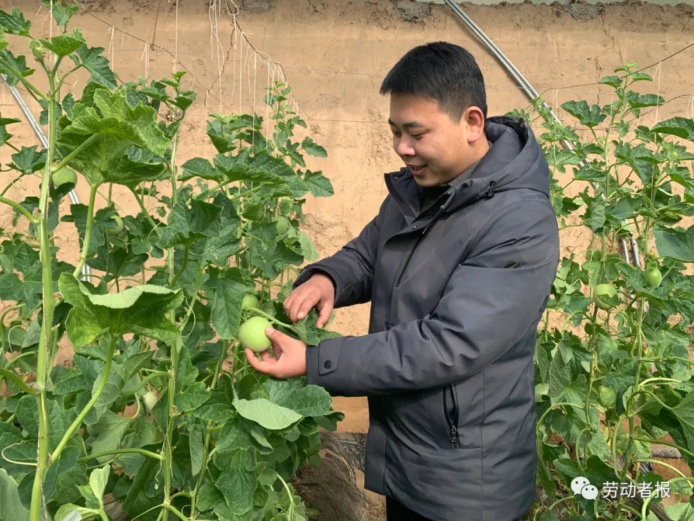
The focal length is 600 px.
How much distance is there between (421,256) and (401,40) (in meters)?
4.72

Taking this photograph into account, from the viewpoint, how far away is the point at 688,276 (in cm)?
181

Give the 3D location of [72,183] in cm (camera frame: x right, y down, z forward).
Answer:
(-60, -17, 132)

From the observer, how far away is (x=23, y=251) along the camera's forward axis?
1303 millimetres

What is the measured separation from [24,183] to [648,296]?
442 centimetres

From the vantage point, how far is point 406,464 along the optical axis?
1348mm

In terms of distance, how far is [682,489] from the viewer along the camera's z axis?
151 centimetres

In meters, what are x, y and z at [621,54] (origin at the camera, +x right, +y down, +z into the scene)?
(2.56, -1.92, 5.65)

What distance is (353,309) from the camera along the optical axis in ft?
14.3

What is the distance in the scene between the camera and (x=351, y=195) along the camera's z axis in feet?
16.3

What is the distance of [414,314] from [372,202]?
12.0ft

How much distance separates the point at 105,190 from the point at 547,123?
133 inches

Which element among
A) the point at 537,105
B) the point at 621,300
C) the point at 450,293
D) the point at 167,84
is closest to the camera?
the point at 450,293

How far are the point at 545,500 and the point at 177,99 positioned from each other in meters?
2.03

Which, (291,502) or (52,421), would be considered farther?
(291,502)

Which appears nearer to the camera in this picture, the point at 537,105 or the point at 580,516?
the point at 580,516

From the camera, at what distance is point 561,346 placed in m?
1.80

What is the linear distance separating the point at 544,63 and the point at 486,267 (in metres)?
4.99

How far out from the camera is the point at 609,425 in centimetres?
194

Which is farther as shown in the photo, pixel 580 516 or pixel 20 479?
pixel 580 516

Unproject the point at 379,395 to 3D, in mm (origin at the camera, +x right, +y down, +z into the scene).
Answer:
(74, 307, 1378)

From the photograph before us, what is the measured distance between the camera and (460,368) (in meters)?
1.15

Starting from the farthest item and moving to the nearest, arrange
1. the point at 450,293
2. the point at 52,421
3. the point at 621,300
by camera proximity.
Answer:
1. the point at 621,300
2. the point at 450,293
3. the point at 52,421
